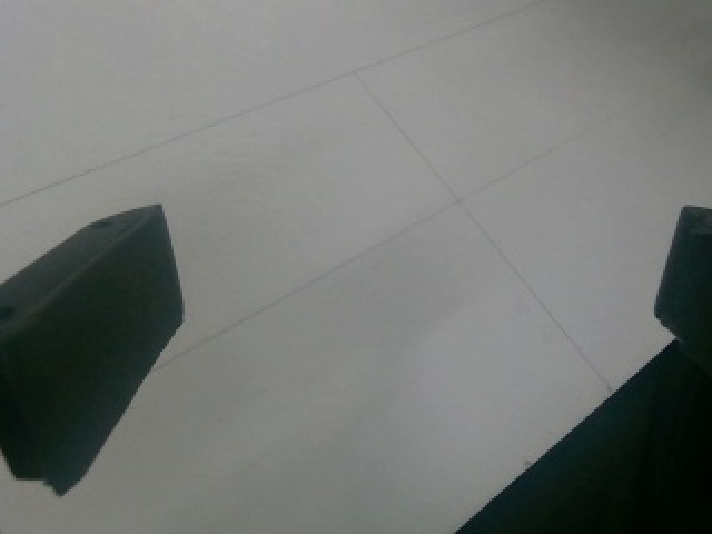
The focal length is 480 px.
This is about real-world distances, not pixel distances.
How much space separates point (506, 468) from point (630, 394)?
0.217 feet

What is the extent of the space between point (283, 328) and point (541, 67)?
213mm

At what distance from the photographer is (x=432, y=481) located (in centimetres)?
17.5

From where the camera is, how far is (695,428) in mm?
193

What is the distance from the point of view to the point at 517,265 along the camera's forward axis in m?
0.217

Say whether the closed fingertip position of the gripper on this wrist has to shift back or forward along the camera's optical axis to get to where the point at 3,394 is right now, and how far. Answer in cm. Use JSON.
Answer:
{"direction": "back", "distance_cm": 5.1}

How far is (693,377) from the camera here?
203mm

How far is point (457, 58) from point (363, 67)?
0.182 ft

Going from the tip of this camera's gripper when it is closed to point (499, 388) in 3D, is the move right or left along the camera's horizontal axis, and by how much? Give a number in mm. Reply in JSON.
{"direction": "right", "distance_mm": 46}

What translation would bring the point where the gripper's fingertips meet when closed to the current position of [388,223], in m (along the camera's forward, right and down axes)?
(0.112, 0.003, -0.015)

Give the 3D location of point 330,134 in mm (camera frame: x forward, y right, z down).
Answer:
(238, -12, -65)

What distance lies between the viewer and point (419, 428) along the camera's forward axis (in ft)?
0.598

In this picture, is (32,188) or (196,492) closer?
(196,492)

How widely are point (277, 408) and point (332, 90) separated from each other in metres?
0.160

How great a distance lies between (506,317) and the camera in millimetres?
206

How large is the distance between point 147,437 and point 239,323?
50 mm

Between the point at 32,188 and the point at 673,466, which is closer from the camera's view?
the point at 673,466

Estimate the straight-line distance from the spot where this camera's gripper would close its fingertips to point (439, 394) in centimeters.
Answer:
10.1

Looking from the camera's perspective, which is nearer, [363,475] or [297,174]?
[363,475]

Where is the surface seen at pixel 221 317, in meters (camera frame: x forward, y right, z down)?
(0.193, -0.052, 0.020)

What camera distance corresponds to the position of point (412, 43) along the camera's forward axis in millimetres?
271

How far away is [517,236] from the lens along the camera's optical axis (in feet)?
0.736

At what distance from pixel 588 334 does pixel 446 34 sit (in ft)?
0.614

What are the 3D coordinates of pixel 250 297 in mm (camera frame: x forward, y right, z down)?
(198, -42, 12)

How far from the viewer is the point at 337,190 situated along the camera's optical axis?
0.224 meters
